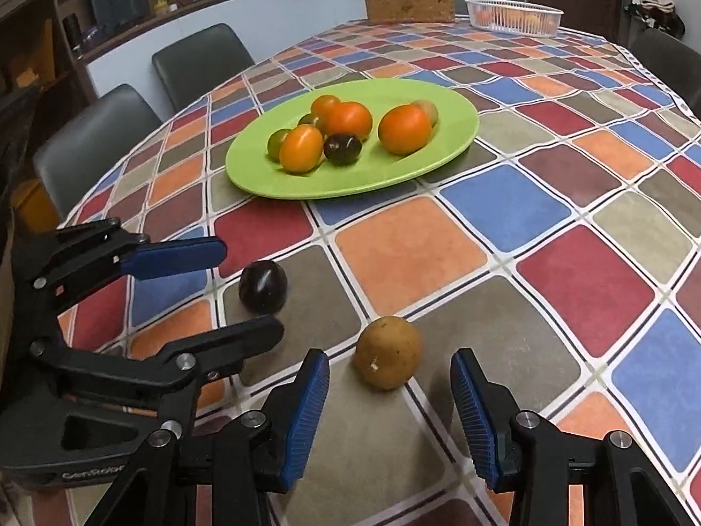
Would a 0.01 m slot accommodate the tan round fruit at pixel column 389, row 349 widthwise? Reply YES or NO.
NO
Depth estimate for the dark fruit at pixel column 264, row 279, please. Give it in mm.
152 mm
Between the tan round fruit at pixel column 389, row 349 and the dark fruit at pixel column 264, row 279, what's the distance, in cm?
7.3 cm
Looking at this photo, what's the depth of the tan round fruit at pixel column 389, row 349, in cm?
12.1 cm
